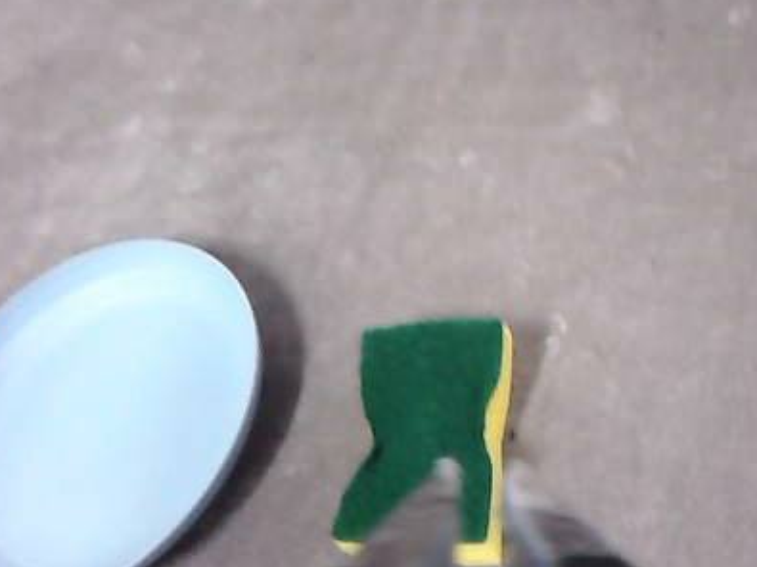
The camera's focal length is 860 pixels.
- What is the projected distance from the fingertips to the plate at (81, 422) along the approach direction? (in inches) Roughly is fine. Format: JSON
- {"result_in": 12}
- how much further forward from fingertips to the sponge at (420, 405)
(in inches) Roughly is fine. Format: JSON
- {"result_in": 8}
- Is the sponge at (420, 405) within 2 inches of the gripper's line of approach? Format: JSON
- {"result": false}
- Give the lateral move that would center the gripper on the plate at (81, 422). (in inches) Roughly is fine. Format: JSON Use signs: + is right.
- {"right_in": -8}
